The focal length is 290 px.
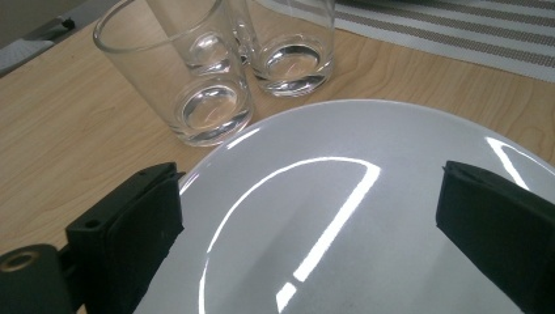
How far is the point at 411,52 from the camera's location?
0.219 meters

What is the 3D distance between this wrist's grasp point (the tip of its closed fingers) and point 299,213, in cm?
4.6

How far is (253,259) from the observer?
14.4 centimetres

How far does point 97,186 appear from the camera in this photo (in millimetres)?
202

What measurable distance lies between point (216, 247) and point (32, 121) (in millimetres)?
244

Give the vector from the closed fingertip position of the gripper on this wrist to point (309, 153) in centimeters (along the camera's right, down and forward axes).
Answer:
(0.9, -0.9, 5.5)

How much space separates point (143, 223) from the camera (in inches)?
2.79

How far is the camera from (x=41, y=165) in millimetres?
226

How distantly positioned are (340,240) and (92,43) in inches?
14.13

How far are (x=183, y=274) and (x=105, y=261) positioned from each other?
8.6 cm

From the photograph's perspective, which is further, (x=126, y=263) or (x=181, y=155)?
(x=181, y=155)

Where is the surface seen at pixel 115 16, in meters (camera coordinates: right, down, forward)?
(-0.096, -0.083, 0.167)

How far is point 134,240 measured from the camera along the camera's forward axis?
6.8 centimetres

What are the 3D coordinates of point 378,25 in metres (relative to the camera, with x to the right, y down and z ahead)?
(0.087, -0.114, 0.246)

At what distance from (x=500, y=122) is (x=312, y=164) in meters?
0.117

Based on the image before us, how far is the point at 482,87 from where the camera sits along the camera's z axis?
0.187 meters

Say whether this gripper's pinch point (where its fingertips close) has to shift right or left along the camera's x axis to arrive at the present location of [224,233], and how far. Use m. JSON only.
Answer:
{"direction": "left", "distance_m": 0.038}

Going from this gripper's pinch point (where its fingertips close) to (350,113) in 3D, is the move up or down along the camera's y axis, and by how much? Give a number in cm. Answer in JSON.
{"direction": "up", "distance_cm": 3.3}

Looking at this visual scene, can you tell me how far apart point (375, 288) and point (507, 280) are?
0.066 m

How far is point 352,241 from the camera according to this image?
14.1cm

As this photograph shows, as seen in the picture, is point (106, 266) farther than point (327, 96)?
No

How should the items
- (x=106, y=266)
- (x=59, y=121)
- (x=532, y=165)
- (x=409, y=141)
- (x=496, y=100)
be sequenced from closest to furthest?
(x=106, y=266)
(x=532, y=165)
(x=409, y=141)
(x=496, y=100)
(x=59, y=121)

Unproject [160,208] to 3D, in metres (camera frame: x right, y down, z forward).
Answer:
(-0.033, 0.014, 0.079)

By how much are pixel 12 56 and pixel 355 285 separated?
75.84 inches

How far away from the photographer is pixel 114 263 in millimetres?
61

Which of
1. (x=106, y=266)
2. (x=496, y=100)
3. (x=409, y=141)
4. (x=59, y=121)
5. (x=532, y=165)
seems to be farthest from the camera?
(x=59, y=121)

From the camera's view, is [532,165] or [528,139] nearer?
[532,165]
